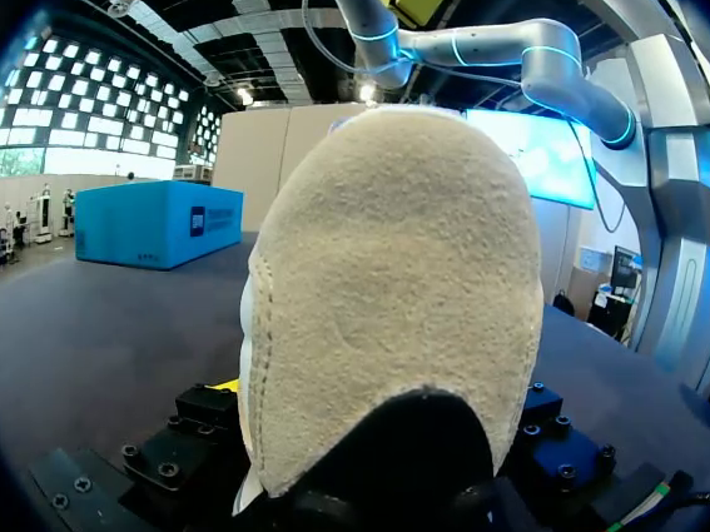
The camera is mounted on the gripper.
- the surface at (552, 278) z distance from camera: 6.9 feet.
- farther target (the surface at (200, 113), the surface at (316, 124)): The surface at (200, 113).
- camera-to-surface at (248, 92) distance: 15.8 feet.
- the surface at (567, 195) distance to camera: 4.4 feet.
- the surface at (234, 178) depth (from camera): 7.8 feet.
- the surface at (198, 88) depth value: 14.3 feet.
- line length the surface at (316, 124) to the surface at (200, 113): 16.0 feet.
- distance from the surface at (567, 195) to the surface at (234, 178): 9.5 feet.
